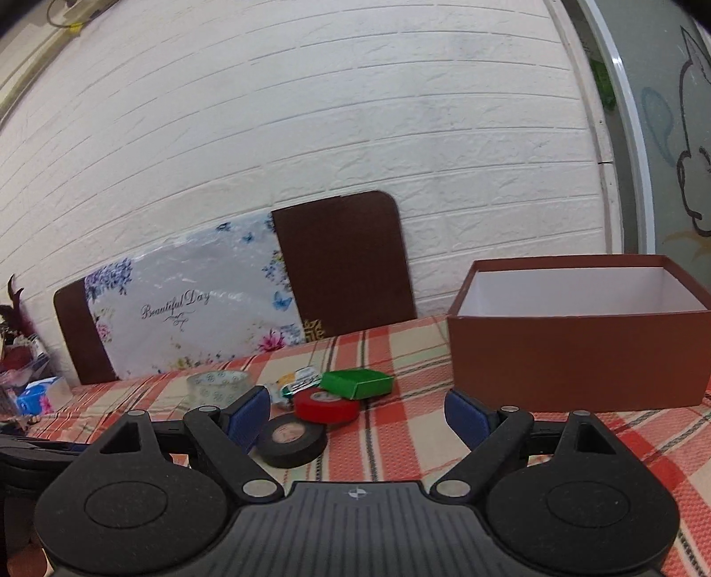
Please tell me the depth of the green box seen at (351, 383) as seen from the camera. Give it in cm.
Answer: 32.8 cm
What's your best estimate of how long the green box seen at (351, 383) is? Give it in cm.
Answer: 7.8 cm
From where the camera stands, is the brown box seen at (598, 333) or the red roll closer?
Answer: the brown box
